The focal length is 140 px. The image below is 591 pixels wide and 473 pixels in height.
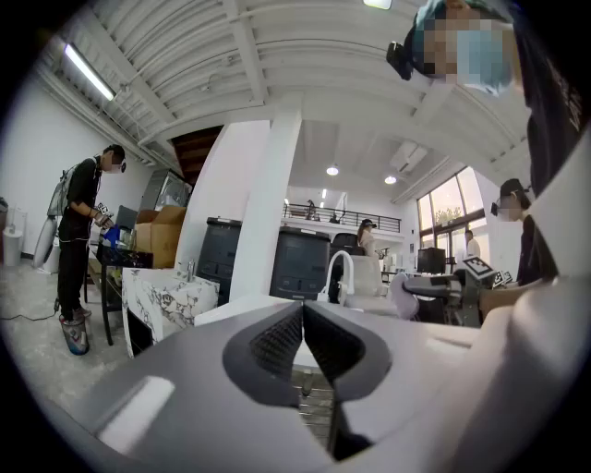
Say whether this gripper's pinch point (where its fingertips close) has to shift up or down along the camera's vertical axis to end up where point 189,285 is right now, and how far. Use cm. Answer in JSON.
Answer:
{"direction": "down", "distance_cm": 29.3}

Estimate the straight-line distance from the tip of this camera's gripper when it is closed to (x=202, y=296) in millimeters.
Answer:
861

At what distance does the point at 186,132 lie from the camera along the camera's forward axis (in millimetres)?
1548

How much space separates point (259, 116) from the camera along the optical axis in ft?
4.505

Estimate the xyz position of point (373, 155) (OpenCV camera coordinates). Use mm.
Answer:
(3055, -3220, 4834)

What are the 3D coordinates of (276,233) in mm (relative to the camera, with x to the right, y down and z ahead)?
(-176, -9, 1098)

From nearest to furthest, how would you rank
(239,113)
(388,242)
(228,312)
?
(228,312)
(239,113)
(388,242)

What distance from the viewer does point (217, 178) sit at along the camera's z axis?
5.036 feet

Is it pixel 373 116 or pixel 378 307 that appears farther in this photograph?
pixel 373 116

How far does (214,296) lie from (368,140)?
6123 mm

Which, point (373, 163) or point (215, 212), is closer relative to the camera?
point (215, 212)

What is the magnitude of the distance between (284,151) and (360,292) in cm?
157.4

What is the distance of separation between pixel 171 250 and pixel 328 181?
6.511 m

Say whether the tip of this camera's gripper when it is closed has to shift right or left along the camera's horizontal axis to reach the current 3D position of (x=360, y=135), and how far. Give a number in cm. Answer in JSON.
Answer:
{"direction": "right", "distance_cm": 224.2}

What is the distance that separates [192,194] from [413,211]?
8.041 metres

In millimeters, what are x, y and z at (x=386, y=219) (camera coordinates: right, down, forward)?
(4314, -736, 6158)

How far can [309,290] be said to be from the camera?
114.2cm

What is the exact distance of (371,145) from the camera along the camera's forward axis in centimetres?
442.8

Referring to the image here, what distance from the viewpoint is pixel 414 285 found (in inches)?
7.86

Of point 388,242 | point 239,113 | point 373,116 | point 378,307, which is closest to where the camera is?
point 378,307

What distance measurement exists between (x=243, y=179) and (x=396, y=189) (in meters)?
7.036

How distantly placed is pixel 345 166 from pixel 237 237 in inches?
238.80

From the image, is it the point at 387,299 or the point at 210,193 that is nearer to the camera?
the point at 387,299

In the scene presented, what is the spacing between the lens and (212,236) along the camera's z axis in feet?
4.076

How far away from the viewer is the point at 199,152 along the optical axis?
6.589 ft

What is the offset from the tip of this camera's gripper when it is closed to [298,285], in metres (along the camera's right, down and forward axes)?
(-0.007, 0.384, 1.025)

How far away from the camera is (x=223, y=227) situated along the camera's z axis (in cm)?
126.1
